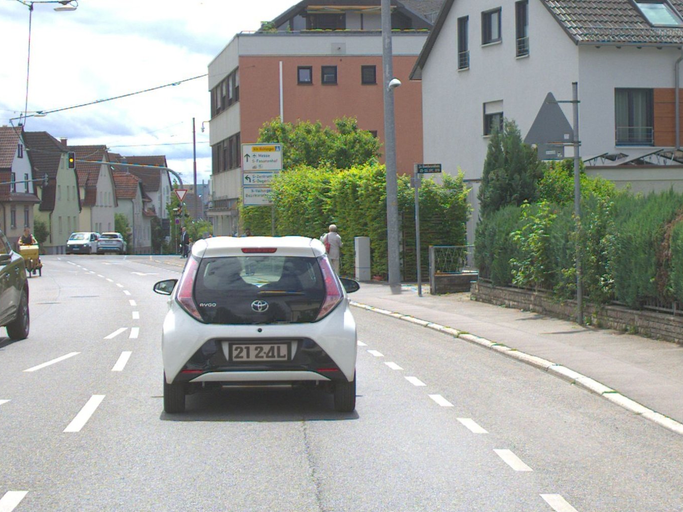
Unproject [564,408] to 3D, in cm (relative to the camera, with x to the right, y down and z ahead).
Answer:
(194, 132, 1501)

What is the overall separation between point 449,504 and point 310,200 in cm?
4742

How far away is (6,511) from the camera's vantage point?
9.43 m

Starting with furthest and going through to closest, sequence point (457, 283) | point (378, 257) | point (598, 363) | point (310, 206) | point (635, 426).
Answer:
point (310, 206) > point (378, 257) > point (457, 283) > point (598, 363) > point (635, 426)

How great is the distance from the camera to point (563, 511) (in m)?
9.52

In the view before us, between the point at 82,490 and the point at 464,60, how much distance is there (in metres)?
47.8

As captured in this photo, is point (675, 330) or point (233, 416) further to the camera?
point (675, 330)

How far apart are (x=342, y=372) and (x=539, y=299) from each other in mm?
16299

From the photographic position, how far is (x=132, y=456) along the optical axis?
11.7 m

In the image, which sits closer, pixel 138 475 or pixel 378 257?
pixel 138 475

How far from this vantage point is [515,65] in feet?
174

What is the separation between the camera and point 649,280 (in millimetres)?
22517

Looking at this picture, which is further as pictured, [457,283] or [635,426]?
[457,283]

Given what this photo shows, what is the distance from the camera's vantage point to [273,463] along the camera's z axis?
11.4 metres

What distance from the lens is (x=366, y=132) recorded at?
227 feet

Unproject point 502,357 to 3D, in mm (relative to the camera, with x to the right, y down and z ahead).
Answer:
(1945, 1211, 20791)

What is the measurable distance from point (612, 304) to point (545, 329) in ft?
3.50

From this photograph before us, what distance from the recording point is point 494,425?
1366 cm

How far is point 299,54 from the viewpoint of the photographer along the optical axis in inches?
3149

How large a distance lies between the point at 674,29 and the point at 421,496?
40.9 meters

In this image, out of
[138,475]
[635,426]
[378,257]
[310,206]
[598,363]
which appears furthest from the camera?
[310,206]

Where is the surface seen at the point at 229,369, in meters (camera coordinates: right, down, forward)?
(-0.89, 0.89, 13.67)

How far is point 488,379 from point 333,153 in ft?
160
